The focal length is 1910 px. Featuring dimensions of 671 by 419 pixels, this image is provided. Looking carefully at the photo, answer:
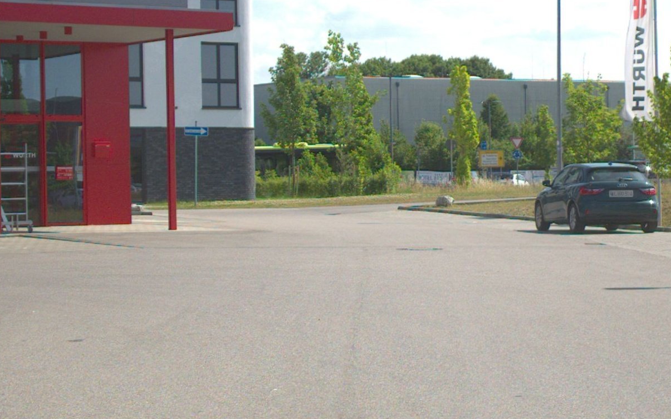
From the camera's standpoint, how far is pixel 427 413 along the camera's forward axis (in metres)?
11.2

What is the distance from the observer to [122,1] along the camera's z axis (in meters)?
37.8

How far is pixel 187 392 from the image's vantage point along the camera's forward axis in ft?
40.1

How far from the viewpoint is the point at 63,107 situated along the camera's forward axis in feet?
136

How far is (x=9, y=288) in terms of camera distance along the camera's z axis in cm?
2221

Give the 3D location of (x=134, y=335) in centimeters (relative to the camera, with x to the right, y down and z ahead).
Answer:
(-170, 106, 1618)

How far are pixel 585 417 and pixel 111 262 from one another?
16.4m

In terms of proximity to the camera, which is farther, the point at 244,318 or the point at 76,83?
the point at 76,83

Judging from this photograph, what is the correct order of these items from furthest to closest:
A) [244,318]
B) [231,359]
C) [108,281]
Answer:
[108,281]
[244,318]
[231,359]

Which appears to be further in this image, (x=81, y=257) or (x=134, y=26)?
(x=134, y=26)

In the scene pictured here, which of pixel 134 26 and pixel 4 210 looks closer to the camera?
pixel 4 210

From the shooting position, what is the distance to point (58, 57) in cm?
4137

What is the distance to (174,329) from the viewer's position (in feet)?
55.0

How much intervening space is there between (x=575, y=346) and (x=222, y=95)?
5888 centimetres

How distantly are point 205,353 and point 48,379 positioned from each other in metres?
1.80

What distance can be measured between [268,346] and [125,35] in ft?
86.0

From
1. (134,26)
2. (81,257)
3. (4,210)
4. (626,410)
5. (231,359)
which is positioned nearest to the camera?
(626,410)

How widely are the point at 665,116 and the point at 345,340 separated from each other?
40017mm

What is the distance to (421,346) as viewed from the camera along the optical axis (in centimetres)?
1509

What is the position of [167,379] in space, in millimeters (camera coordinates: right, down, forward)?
(-1135, 1141, 12960)

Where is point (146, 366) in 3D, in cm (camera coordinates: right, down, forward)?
(-135, 112, 1371)

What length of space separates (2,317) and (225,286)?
4.39 m

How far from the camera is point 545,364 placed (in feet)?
45.0
